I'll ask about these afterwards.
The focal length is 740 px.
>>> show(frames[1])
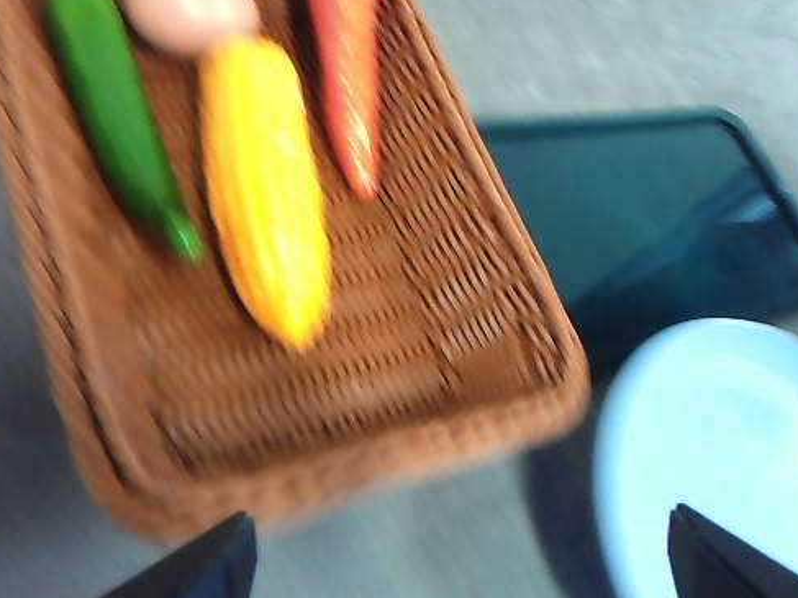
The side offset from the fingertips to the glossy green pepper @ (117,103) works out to fifteen centimetres to the left.
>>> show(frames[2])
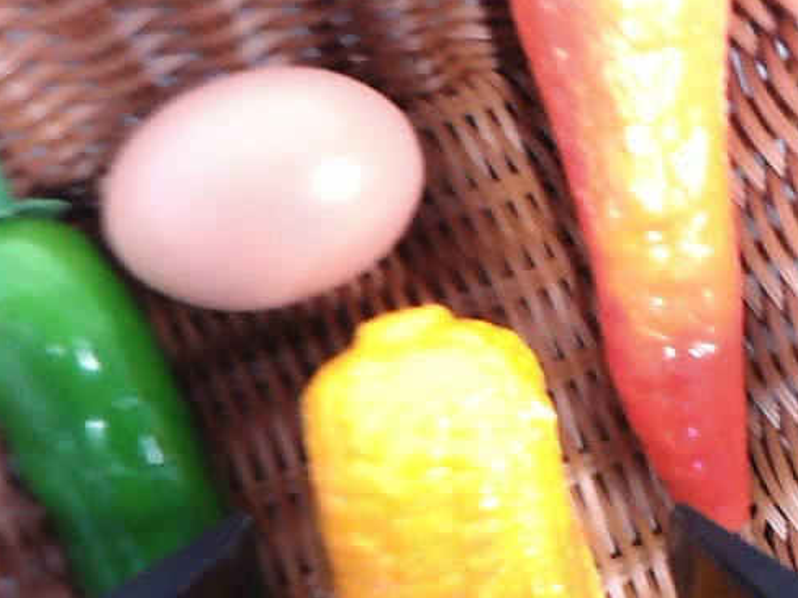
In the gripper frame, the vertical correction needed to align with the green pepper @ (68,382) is two centimetres up.
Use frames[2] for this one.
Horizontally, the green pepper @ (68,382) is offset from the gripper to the left.
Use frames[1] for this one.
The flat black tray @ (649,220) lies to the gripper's right.
